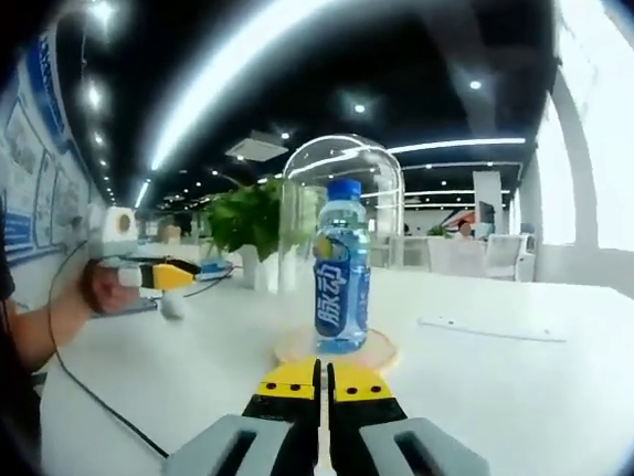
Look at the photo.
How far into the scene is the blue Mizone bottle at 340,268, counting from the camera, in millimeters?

248 mm

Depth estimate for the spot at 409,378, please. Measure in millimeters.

211 mm

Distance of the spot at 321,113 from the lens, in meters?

3.108 m

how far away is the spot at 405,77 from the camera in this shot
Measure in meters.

2.183 m

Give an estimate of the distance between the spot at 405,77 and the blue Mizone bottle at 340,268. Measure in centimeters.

295.1 cm

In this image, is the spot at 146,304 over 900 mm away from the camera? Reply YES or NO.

NO

